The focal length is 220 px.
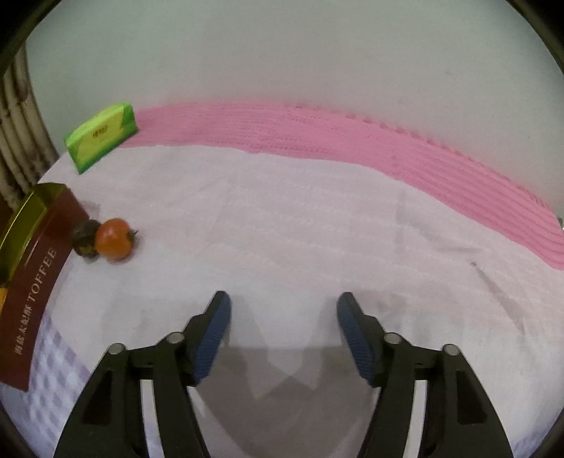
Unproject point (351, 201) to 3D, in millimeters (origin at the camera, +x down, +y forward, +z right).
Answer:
(-32, 168, 55)

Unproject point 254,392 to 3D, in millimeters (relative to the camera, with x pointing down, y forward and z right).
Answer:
(78, 92, -15)

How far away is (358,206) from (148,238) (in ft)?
0.553

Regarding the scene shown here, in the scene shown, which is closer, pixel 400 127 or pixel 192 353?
pixel 192 353

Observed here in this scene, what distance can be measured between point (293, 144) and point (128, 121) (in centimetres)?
28.9

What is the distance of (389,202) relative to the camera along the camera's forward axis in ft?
0.541

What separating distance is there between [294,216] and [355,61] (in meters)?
0.247

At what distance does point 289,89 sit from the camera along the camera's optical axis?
0.269 m

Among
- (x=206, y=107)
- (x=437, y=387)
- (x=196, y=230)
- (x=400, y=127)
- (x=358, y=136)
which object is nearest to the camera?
(x=437, y=387)

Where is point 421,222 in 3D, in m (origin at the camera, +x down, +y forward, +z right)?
(-0.016, 0.153, 0.113)

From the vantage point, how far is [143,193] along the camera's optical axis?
18.0 cm

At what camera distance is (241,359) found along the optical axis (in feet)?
0.337

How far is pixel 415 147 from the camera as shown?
0.763ft

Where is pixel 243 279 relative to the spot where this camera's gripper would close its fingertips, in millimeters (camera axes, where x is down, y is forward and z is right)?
(-13, 1, -26)

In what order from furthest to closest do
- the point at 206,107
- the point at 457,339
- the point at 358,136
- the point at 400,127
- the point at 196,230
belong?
1. the point at 206,107
2. the point at 400,127
3. the point at 358,136
4. the point at 196,230
5. the point at 457,339

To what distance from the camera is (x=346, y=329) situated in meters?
0.098

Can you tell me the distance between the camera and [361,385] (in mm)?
92

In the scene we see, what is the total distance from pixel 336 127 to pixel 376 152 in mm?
66

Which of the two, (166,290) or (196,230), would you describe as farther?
(196,230)

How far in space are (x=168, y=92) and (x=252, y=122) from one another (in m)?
0.234

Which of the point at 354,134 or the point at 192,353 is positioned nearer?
the point at 192,353

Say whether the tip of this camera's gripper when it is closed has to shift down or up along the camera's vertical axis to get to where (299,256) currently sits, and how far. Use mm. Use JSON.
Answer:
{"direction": "up", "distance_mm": 27}

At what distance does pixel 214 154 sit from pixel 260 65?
179 mm

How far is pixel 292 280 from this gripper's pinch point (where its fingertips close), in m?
0.013

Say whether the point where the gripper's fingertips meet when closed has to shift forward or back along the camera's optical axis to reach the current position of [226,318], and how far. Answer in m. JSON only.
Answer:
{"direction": "back", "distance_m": 0.023}

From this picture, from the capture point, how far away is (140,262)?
136mm

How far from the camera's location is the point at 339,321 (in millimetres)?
109
